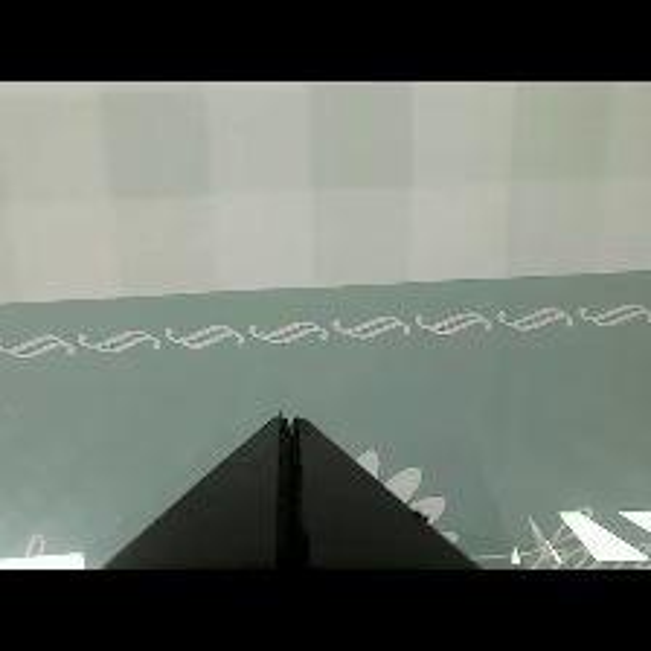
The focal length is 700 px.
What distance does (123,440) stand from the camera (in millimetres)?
303

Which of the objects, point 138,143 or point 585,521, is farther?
point 585,521

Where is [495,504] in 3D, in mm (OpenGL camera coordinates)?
(88, -77, -320)

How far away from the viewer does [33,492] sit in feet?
1.008

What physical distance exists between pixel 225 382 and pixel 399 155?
118 mm

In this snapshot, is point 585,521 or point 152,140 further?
point 585,521

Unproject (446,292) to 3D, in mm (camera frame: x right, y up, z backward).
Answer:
(60, 19, -292)

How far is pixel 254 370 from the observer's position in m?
0.297

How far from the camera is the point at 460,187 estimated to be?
0.280 m

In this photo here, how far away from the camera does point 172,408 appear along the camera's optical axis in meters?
0.300

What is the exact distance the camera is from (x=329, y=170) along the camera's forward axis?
0.903 feet

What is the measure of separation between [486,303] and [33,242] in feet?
0.614

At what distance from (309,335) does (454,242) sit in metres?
0.071

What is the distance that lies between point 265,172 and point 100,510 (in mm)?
165

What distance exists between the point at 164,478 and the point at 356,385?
0.309ft

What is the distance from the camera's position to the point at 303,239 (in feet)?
0.927

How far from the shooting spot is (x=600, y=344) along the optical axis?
0.301m

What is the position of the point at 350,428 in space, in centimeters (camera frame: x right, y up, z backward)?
(2.0, -4.0, -30.6)

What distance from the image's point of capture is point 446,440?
310 mm

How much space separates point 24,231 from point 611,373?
254mm
